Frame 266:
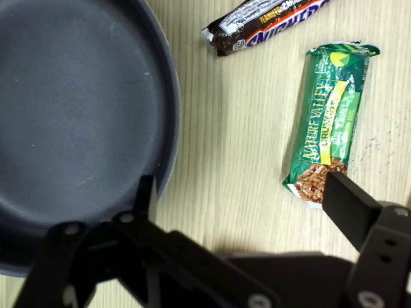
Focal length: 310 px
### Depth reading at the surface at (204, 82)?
It's 28.1 cm away.

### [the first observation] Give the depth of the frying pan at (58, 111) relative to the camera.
Around 29.5 cm.

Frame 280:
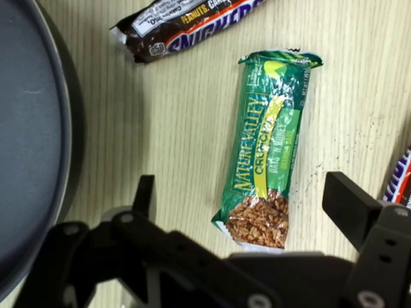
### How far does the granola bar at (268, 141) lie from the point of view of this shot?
20.4 cm or so.

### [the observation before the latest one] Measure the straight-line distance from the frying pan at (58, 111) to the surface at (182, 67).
Just about 12.9 cm.

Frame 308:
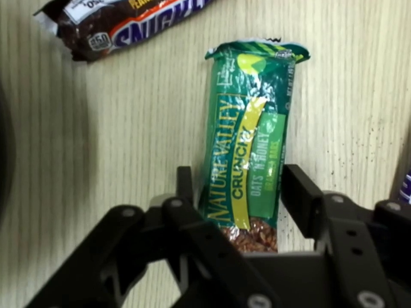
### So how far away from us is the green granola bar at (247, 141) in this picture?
15.7 cm.

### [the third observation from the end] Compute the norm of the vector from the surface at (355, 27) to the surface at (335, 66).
My estimate is 4.6 cm.

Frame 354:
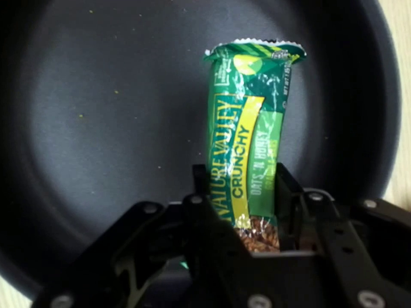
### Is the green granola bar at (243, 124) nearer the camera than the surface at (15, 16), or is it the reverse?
Going with the green granola bar at (243, 124).

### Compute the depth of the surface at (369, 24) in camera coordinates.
19.8 cm from the camera.

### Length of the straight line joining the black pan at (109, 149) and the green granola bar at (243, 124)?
Estimated: 12.4 cm.

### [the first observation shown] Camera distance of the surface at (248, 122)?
Maybe 28.3 cm.

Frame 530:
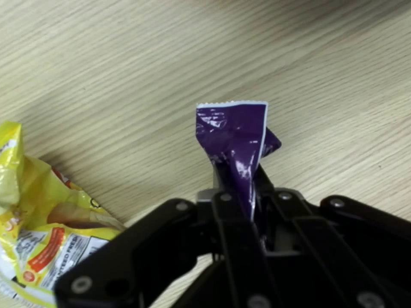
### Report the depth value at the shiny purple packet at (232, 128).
The shiny purple packet at (232, 128) sits about 15.7 cm away.

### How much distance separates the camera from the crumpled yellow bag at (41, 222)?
Looks like 20.0 cm.

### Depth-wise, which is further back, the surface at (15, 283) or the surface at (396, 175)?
The surface at (396, 175) is farther.

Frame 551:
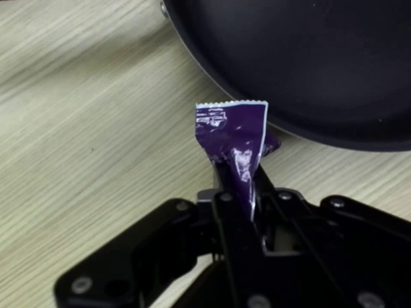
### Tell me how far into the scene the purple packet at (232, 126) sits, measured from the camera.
Estimated at 15.7 cm.

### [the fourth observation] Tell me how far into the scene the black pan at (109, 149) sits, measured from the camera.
It's 23.5 cm away.

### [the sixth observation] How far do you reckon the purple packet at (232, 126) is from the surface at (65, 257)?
Close to 17.4 cm.

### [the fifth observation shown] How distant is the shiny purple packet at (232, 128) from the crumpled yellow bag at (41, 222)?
Roughly 14.2 cm.

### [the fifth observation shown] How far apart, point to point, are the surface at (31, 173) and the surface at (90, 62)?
Just about 9.6 cm.

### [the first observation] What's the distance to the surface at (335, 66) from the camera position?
Depth: 24.8 cm.

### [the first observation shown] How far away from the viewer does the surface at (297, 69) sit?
Roughly 27.3 cm.

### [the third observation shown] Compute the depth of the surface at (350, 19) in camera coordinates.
The surface at (350, 19) sits about 18.0 cm away.

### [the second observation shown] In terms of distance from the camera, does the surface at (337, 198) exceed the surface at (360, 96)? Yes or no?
No

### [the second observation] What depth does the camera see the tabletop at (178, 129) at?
It's about 22.9 cm away.

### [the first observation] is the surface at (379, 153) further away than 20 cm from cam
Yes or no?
Yes

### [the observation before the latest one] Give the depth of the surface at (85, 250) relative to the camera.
It's about 18.8 cm away.

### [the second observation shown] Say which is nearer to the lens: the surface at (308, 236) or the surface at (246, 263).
It looks like the surface at (246, 263) is nearer.

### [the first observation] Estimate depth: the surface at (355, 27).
About 26.5 cm.

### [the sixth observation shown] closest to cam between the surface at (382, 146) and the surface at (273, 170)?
The nearer one is the surface at (382, 146).

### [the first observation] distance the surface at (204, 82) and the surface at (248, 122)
The distance is about 5.5 cm.

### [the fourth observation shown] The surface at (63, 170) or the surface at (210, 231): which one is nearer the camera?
The surface at (210, 231) is closest.

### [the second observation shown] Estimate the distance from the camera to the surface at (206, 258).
It's 8.5 cm away.

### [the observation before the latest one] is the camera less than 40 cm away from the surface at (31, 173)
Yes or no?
Yes

